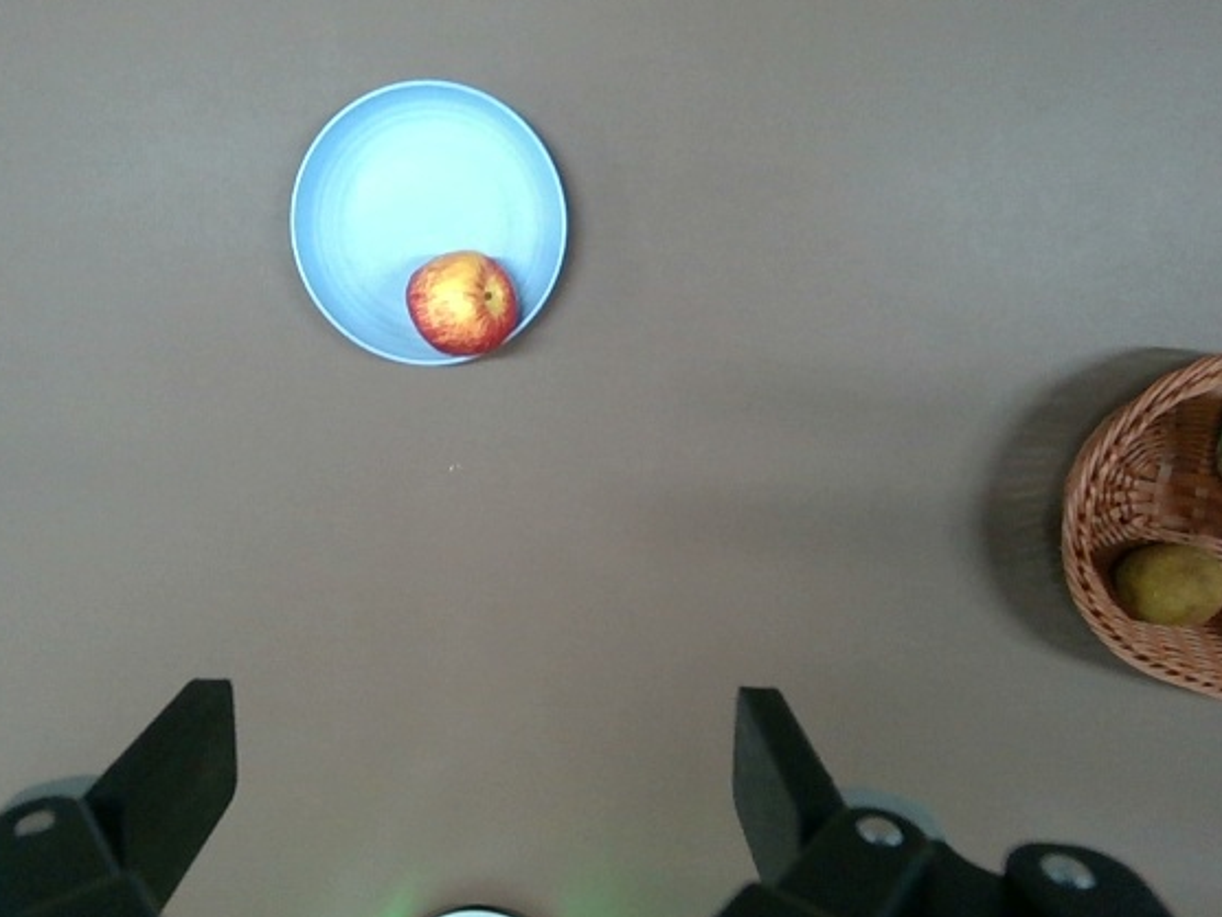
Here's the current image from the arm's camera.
**In a selfie-style mirrored version of this photo, is the yellow-green fruit at 1170,582 on the left side? Answer in JSON.**
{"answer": "yes"}

**The yellow-green fruit at 1170,582 should sit in the middle of the final image. Adding canvas is not allowed, only trimming: which side, right or left? Answer in JSON.**
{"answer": "left"}

